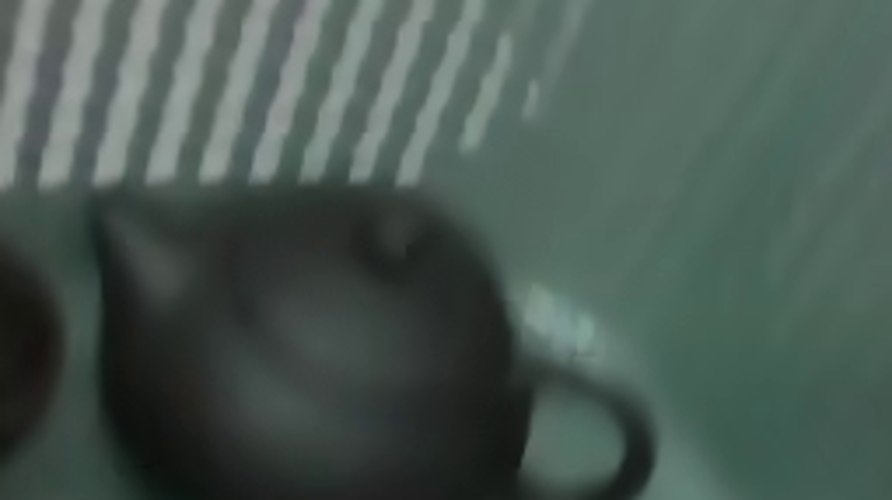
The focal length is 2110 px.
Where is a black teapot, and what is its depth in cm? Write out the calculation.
Position in the image: (323, 389)
Edges: (107, 394), (543, 363)
Size in the image = √((543 - 107)² + (394 - 363)²) = 437 px
True size ≈ 7.9 cm
Depth = focal length × true size / size in the image = 2110 × 7.9 / 437 = 38.1 cm
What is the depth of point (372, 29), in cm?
39.3
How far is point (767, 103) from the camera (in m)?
0.413
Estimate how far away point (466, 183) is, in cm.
42.9
